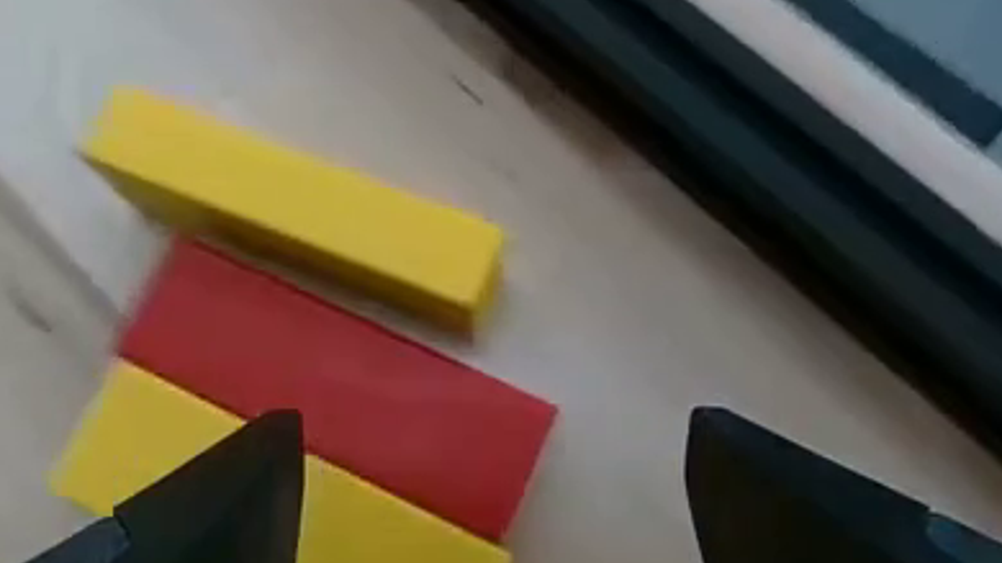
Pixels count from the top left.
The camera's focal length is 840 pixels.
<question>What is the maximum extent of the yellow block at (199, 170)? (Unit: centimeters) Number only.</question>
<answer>7.5</answer>
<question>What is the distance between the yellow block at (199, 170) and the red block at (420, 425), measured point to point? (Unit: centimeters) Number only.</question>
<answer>5.7</answer>
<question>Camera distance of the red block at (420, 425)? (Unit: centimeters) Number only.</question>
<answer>13.9</answer>
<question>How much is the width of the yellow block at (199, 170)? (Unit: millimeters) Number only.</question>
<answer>17</answer>
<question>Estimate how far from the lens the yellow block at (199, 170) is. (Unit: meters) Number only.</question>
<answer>0.143</answer>
